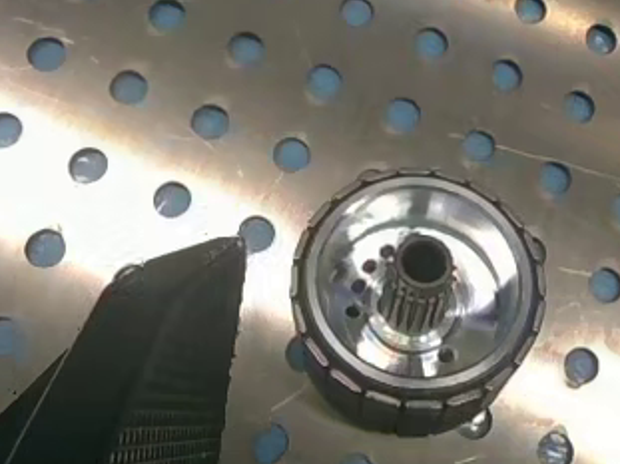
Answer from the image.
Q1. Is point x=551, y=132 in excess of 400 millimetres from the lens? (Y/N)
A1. N

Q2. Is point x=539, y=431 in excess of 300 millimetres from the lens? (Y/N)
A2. N

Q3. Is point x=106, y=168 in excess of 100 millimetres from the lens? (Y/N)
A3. Y

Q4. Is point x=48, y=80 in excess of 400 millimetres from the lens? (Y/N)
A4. N

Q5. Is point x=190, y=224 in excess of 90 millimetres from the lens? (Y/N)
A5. Y

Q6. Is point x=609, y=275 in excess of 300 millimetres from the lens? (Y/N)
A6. N

